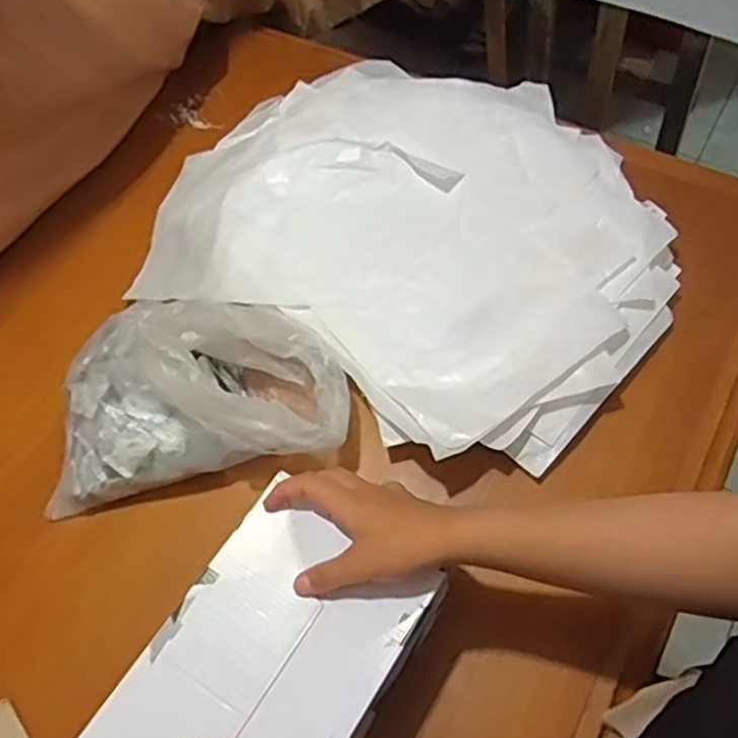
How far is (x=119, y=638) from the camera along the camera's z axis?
2.008 feet

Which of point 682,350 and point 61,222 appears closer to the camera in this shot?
point 682,350

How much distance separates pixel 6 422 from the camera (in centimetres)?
72.3

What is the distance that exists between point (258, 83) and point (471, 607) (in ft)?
2.252

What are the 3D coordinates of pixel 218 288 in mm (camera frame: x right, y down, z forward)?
(-148, -80, 724)

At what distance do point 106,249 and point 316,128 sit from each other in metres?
0.268

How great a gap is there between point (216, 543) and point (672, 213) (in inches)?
21.88

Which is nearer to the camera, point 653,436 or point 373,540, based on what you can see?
point 373,540

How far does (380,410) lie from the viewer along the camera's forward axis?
633mm

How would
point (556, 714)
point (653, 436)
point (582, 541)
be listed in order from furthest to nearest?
point (653, 436)
point (556, 714)
point (582, 541)

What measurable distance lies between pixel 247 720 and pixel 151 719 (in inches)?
2.39

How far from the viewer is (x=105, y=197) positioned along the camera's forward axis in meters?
0.855

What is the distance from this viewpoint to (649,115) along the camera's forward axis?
1.737 meters

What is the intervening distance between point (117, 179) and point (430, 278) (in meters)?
0.414

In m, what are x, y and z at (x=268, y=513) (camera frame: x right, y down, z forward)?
(-0.072, 0.105, 0.531)

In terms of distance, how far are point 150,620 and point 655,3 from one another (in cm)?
102.1

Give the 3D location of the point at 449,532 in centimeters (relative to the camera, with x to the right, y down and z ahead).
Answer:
(5.3, 10.7, 46.7)

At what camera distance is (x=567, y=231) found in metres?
0.710

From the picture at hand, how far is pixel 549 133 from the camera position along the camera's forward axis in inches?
30.48

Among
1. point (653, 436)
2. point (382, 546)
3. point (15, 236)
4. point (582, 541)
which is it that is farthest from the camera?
point (15, 236)

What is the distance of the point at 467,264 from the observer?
0.706 m

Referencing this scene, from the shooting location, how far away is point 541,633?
22.81 inches

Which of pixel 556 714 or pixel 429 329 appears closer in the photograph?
pixel 556 714
